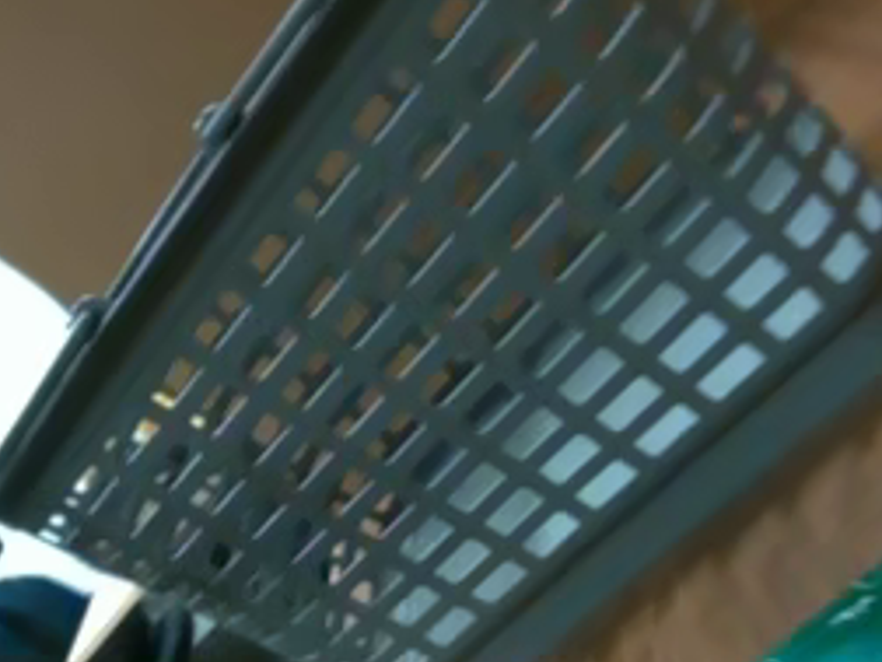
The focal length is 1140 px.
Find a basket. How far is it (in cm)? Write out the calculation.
Position in the image: (519, 285)
Edge pixels: (246, 632), (728, 8)
Size in pixels = sqrt((728 - 246)^2 + (632 - 8)^2) = 788 px
Actual size ≈ 33.8 cm
Depth = focal length * actual size / size in pixels = 1140 * 33.8 / 788 = 48.9 cm
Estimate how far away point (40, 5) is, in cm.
83.8
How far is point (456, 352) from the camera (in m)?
0.464
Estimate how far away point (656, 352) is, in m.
0.459
